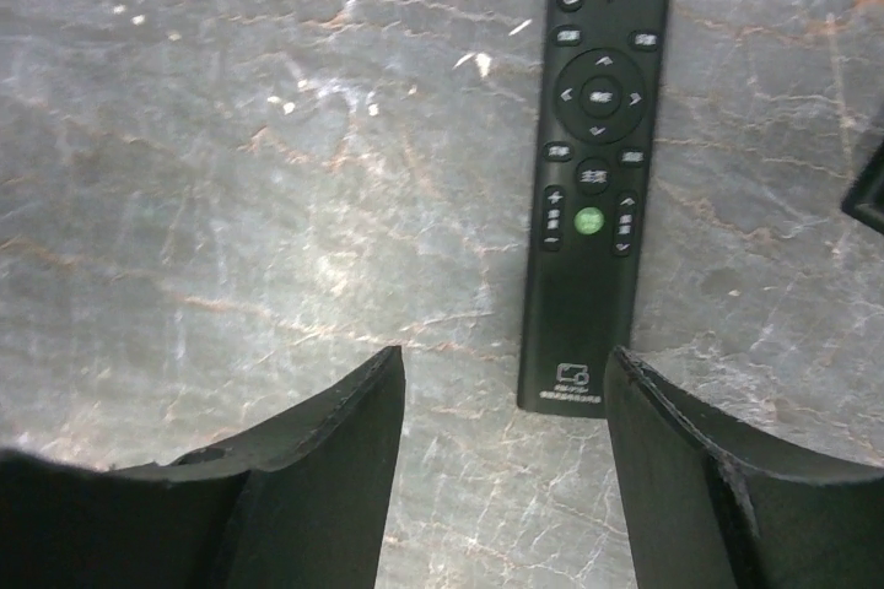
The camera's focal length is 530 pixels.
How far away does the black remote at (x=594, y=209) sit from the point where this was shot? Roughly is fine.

0.18 metres

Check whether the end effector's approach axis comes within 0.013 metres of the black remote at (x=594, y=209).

no

